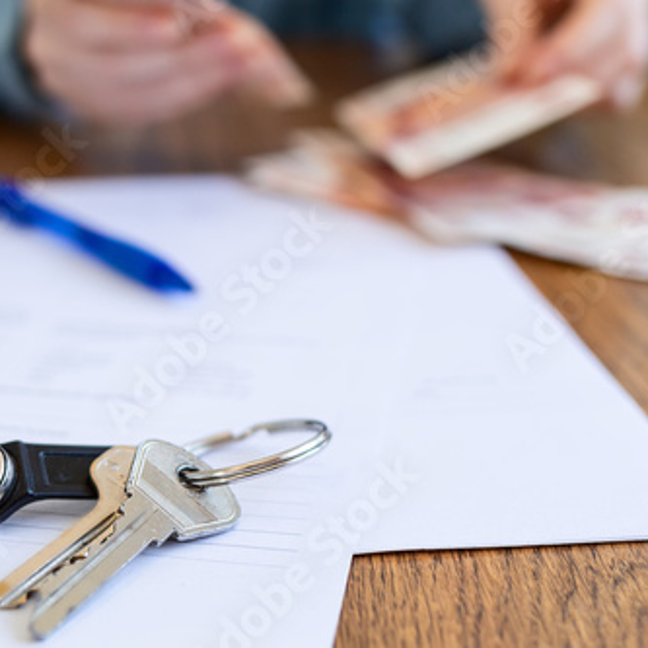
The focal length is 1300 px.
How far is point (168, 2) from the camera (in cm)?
51.1
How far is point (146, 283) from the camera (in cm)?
44.1
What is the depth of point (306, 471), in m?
0.34
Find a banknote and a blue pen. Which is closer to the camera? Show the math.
Banknote: pixel (454, 113), depth ≈ 53.7 cm
Blue pen: pixel (82, 236), depth ≈ 46.9 cm
Depths: 46.9 < 53.7
Closer: blue pen
